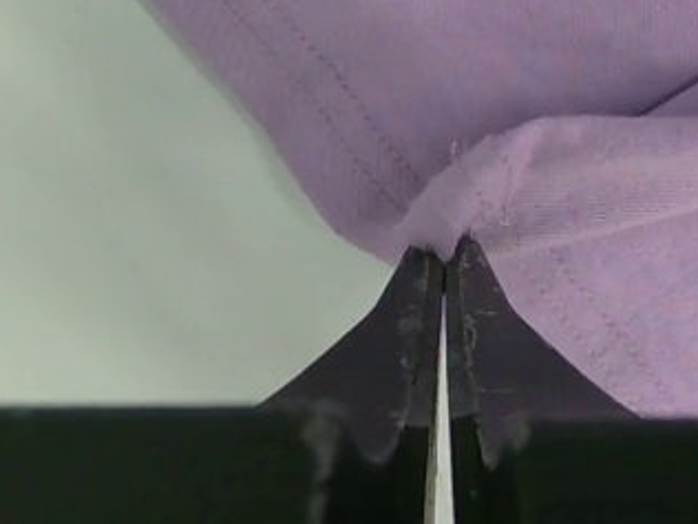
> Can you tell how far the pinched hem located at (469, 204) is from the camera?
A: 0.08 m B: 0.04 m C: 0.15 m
C: 0.15 m
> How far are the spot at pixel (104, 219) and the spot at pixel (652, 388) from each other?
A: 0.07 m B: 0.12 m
B: 0.12 m
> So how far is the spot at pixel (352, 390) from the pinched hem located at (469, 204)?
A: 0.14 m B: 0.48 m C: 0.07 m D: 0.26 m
C: 0.07 m
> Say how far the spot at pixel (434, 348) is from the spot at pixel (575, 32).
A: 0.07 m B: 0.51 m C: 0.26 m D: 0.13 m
A: 0.07 m
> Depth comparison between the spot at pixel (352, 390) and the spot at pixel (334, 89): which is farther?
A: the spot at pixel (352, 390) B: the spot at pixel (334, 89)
B: the spot at pixel (334, 89)
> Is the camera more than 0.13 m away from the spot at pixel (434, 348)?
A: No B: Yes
A: No
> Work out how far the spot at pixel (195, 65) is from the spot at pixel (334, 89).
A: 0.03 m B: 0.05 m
A: 0.03 m
